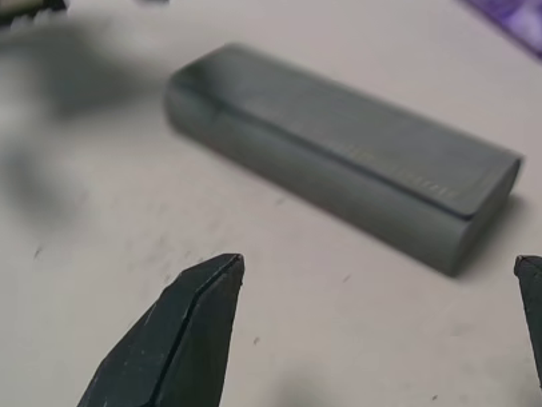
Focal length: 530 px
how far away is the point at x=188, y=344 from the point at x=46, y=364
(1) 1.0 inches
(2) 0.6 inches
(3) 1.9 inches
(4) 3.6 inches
4
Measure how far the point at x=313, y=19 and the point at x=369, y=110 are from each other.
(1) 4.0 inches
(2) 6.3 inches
2
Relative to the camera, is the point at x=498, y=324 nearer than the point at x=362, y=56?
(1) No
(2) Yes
2
